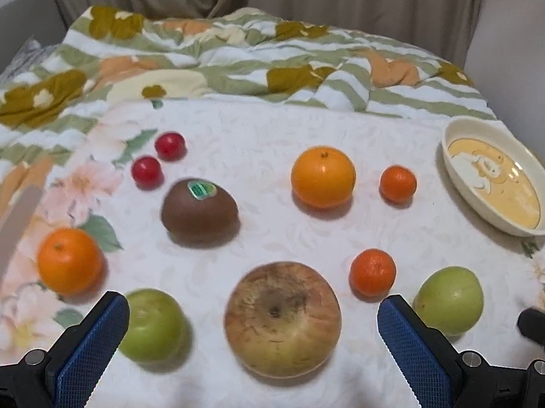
Question: If the brown kiwi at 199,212 is the reference, is the brown fruit at 282,314 closer to the camera or farther away?
Answer: closer

Question: Is the brown fruit at 282,314 found to the left or right of the brown kiwi in this wrist-cam image?
Answer: right

Question: Down or up: in the picture, where is the brown fruit at 282,314 compared with the brown kiwi?
Answer: down

